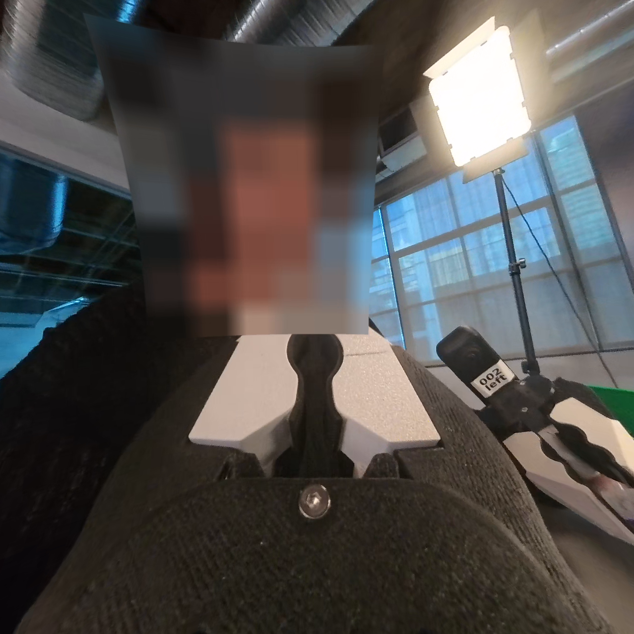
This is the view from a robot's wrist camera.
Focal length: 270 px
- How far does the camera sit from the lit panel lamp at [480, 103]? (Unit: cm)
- 79.9cm.
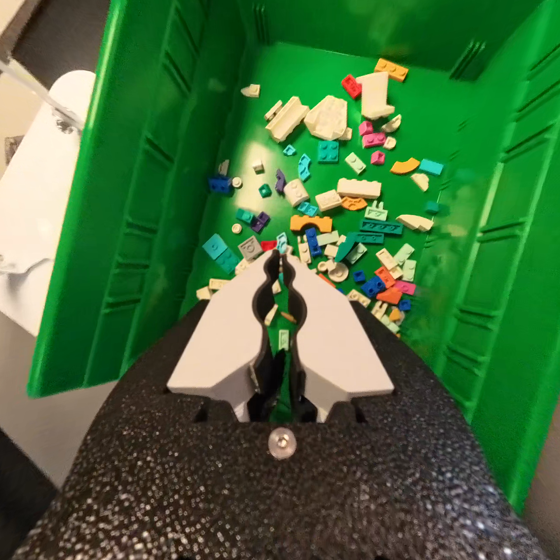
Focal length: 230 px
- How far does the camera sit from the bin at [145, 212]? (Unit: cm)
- 14.1cm.
